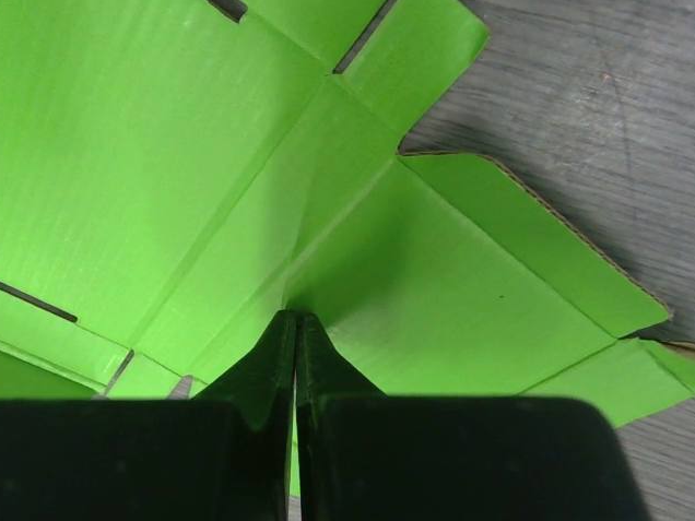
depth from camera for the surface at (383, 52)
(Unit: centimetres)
10.0 centimetres

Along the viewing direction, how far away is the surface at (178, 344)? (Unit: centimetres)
16.0 centimetres

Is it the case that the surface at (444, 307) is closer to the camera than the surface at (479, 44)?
No

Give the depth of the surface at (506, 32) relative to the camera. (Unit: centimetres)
9.8 centimetres

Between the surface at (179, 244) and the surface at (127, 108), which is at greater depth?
The surface at (179, 244)

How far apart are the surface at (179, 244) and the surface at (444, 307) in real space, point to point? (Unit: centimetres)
7.7 centimetres

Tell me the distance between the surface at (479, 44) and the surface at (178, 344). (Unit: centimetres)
12.9 centimetres

